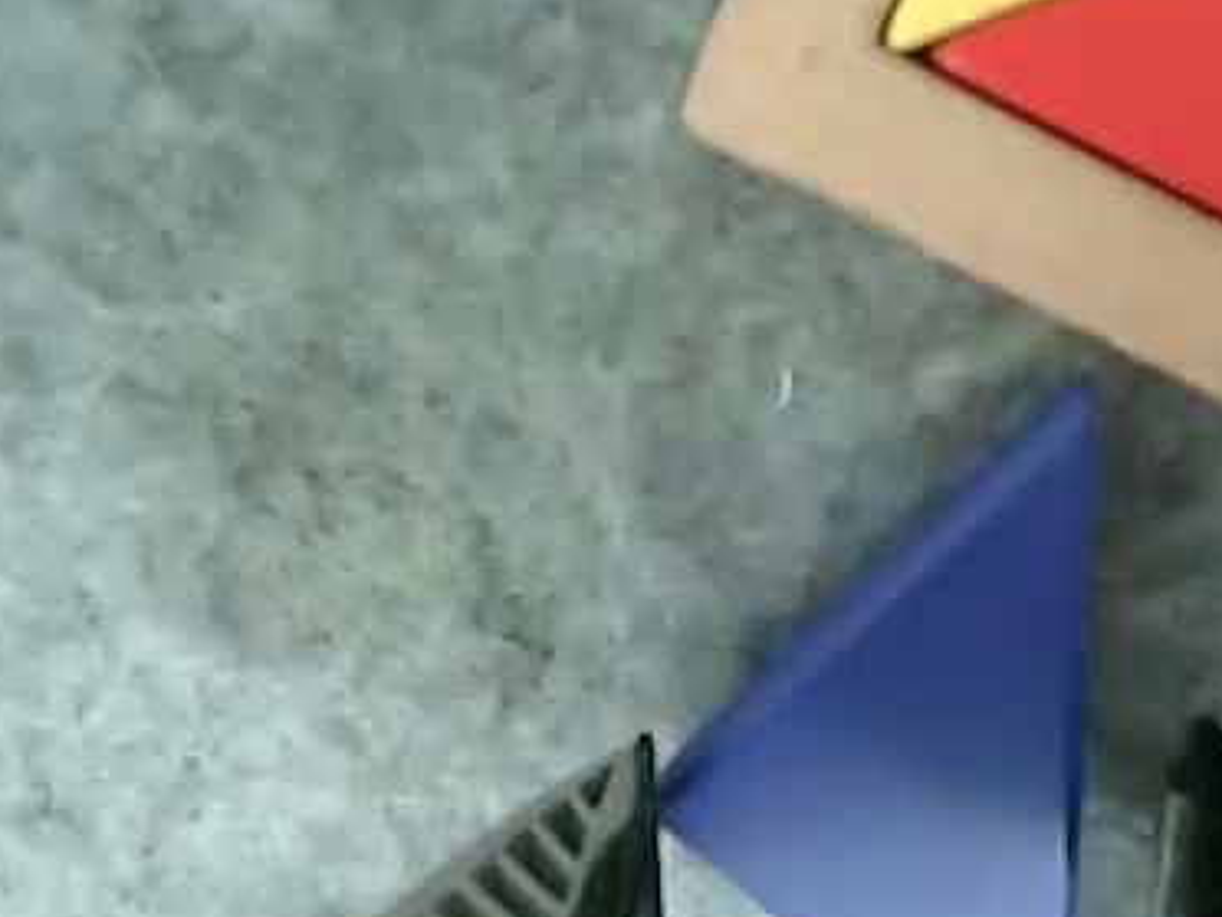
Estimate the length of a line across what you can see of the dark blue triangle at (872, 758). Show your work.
Actual span: about 3.2 cm
Edges: (680, 750), (1080, 768)
Span in the image = sqrt((1080 - 680)^2 + (768 - 750)^2) = 400 px
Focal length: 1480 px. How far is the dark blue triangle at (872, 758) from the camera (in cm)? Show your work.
Depth = focal length * actual span / span in the image = 1480 * 3.2 / 400 = 11.8 cm
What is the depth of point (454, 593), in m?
0.123
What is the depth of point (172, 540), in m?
0.125
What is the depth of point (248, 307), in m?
0.116
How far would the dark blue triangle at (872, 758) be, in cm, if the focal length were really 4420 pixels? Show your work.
Depth = focal length * actual span / span in the image = 4420 * 3.2 / 400 = 35.4 cm
